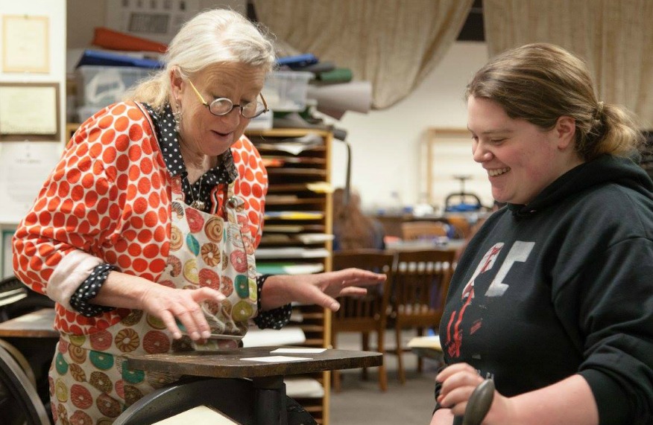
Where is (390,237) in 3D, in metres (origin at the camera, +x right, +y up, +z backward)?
(0.73, -0.28, -9.28)

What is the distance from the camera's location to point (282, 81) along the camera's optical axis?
145 inches

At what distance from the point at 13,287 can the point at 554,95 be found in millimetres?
2048

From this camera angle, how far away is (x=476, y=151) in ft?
4.71

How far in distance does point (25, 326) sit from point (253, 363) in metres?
1.25

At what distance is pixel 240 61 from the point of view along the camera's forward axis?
5.68 feet

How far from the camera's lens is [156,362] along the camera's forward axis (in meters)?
1.44

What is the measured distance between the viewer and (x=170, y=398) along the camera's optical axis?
1.56 m

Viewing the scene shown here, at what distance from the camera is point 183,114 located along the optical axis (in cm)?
180

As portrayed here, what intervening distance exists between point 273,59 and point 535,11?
420 cm

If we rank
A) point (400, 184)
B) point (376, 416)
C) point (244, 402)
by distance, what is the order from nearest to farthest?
point (244, 402)
point (376, 416)
point (400, 184)

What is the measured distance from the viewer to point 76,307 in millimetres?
1655

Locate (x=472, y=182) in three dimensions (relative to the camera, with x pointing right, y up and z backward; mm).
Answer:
(2100, 430, -11758)

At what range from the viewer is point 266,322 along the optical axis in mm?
2006

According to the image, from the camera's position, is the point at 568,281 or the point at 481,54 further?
the point at 481,54

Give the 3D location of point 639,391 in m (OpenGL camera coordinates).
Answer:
(0.44, -0.26, -1.16)

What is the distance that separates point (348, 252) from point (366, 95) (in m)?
1.86

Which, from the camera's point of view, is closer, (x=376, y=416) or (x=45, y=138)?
(x=45, y=138)

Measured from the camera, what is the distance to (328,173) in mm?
3824

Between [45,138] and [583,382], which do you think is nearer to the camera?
[583,382]

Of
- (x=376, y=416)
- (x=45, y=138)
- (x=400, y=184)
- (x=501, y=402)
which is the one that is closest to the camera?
(x=501, y=402)

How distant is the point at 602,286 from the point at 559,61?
0.41m

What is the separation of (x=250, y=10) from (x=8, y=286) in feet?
13.7
